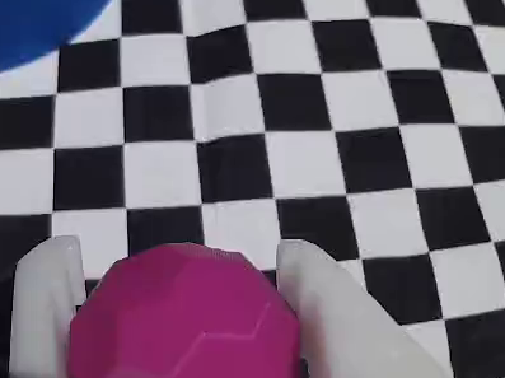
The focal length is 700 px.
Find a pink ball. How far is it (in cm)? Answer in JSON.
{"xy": [183, 358], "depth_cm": 8.1}
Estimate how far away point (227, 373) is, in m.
0.08
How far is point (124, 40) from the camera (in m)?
0.21
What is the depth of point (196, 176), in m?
0.19
